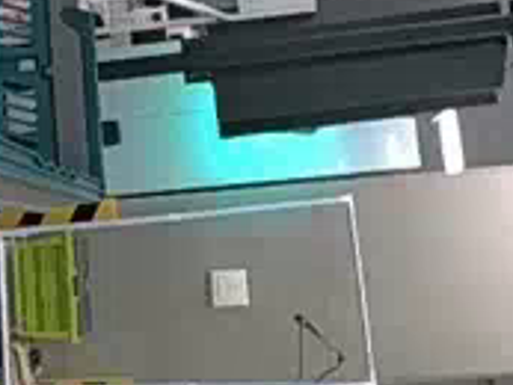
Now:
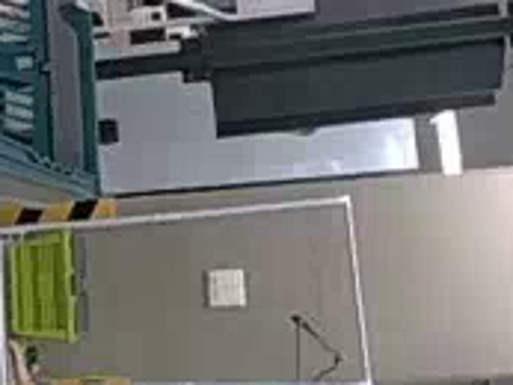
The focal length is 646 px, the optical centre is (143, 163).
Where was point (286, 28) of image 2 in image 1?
[288, 27]
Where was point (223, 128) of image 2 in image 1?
[227, 128]
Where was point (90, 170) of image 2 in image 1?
[94, 172]
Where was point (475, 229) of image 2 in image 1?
[479, 228]
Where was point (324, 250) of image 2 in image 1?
[327, 250]
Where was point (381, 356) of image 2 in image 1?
[384, 356]
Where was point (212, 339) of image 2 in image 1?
[215, 339]
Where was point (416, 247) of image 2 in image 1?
[419, 246]
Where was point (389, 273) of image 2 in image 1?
[393, 273]
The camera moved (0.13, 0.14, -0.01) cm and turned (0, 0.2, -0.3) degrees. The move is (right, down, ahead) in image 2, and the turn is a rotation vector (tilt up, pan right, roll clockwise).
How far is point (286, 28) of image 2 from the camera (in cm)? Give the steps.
Same point in image 1: (288, 27)
Lens distortion: small
Corrected for the turn = (288, 27) rotated by (0, -0.2, 0.3) degrees = (286, 28)
Shift in x = 286 - 286 = 0 px, too small to triangulate
Estimated depth ~ 160.9 cm
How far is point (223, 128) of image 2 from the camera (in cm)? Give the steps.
Same point in image 1: (227, 128)
Lens distortion: small
Corrected for the turn = (227, 128) rotated by (0, -0.2, 0.3) degrees = (225, 128)
Shift in x = 225 - 223 = 2 px, too small to triangulate
Estimated depth ~ 168.4 cm
